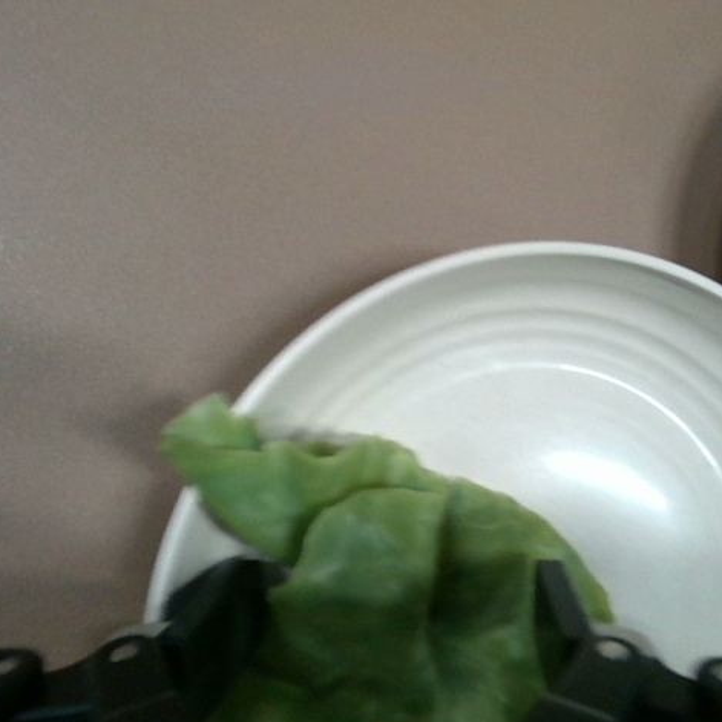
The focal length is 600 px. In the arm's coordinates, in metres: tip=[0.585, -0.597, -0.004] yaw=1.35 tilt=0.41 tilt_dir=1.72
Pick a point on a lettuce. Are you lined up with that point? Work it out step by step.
Lettuce: at (402, 621)
Going straight down, the gripper lands at: (398, 599)
Offset right in the picture ≈ -0.009 m
Offset up in the picture ≈ 0.005 m (as if seen from straight overhead; perspective puts the point's pixel below the landing spot)
Picture right, in the arm's axes = (cos(yaw), sin(yaw)) = (cos(1.35), sin(1.35)) = (0.219, 0.976)
Picture up, in the arm's axes = (-sin(yaw), cos(yaw)) = (-0.976, 0.219)
Move = offset right × picture right + offset up × picture up = -0.009 × (0.219, 0.976) + 0.005 × (-0.976, 0.219) = (-0.007, -0.008) m
New position = tip + move = (0.585, -0.597) + (-0.007, -0.008) = (0.578, -0.605) m
Distance to move = √((-0.007)² + (-0.008)²) = 0.011 m
Lined up (within 0.02 m)? 0.011 < 0.02, so yes
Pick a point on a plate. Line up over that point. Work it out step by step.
Plate: at (592, 382)
Going straight down, the gripper lands at: (398, 599)
Offset right in the picture ≈ 0.060 m
Offset up in the picture ≈ 0.060 m
Picture right, in the arm's axes = (cos(yaw), sin(yaw)) = (cos(1.35), sin(1.35)) = (0.219, 0.976)
Picture up, in the arm's axes = (-sin(yaw), cos(yaw)) = (-0.976, 0.219)
Move = offset right × picture right + offset up × picture up = 0.060 × (0.219, 0.976) + 0.060 × (-0.976, 0.219) = (-0.045, 0.072) m
New position = tip + move = (0.585, -0.597) + (-0.045, 0.072) = (0.540, -0.525) m
Distance to move = √((-0.045)² + 0.072²) = 0.085 m
Lined up already (within 0.02 m)? 0.085 ≥ 0.02, so no
